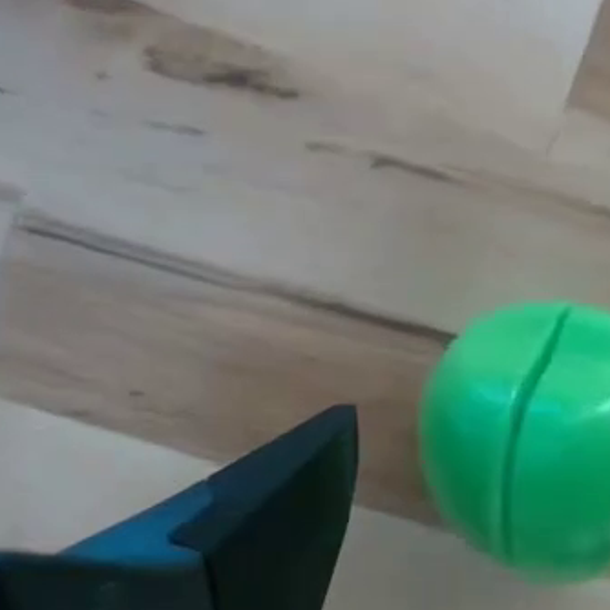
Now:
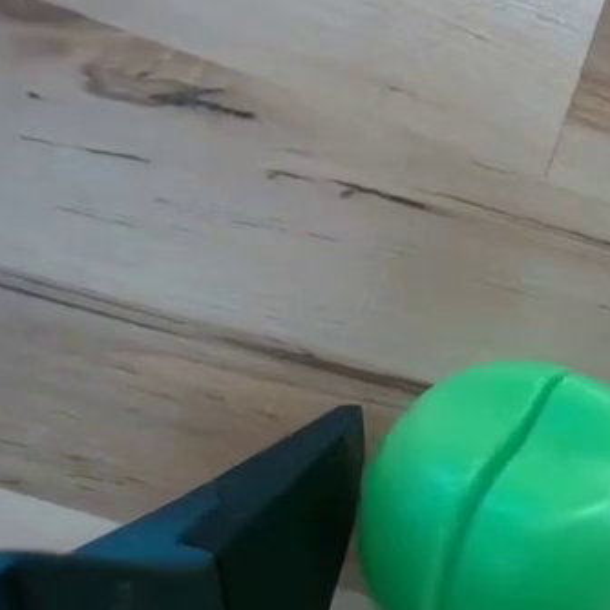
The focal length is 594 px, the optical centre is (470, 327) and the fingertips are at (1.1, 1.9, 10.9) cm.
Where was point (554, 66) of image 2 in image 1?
[556, 58]
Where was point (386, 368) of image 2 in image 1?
[411, 317]
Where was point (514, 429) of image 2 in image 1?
[542, 349]
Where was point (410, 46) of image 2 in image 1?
[432, 38]
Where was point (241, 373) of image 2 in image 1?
[283, 321]
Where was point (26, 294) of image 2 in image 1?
[96, 250]
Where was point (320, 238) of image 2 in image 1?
[354, 204]
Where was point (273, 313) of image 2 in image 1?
[312, 269]
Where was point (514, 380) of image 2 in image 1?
[535, 317]
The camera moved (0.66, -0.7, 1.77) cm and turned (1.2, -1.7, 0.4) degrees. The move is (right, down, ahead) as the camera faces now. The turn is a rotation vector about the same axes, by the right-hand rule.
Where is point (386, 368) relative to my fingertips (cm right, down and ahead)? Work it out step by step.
In image 1: (411, 317)
Lens distortion: small
With the camera's turn undone = (411, 317) rotated by (-1.2, 1.7, -0.4) degrees = (429, 330)
Shift in x = 429 - 386 = 43 px
Pixels from centre = 429 - 470 = -41 px
Depth = (focal length · move right - pixels from centre · move ahead) / shift = (594 · 0.66 - (-41) · 1.77) / 43 = (392.04 - (-72.57)) / 43 = 464.61 / 43 = 10.8 cm
Right of the camera = (x - centre x) · depth / focal length = (386 - 470) · 10.8 / 594 = -1.5 cm
Down from the camera = (y - centre y) · depth / focal length = (368 - 327) · 10.8 / 594 = 0.7 cm
From the fingertips = (right, down, depth) - fingertips = (-1.5, 0.7, 10.8) - (1.1, 1.9, 10.9) = (-2.6, -1.2, -0.1) cm
Is that point where the fingertips would close? maybe
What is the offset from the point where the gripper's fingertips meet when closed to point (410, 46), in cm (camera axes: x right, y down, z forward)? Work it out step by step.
In image 1: (432, 38)
Lens distortion: small
With the camera's turn undone = (432, 38) rotated by (-1.2, 1.7, -0.4) degrees = (448, 54)
Shift in x = 448 - 410 = 38 px
Pixels from centre = 448 - 470 = -22 px
Depth = (focal length · move right - pixels from centre · move ahead) / shift = (594 · 0.66 - (-22) · 1.77) / 38 = (392.04 - (-38.94)) / 38 = 430.98 / 38 = 11.3 cm
Right of the camera = (x - centre x) · depth / focal length = (410 - 470) · 11.3 / 594 = -1.1 cm
Down from the camera = (y - centre y) · depth / focal length = (46 - 327) · 11.3 / 594 = -5.3 cm
From the fingertips = (right, down, depth) - fingertips = (-1.1, -5.3, 11.3) - (1.1, 1.9, 10.9) = (-2.2, -7.2, 0.4) cm
Is that point where the fingertips would close? no
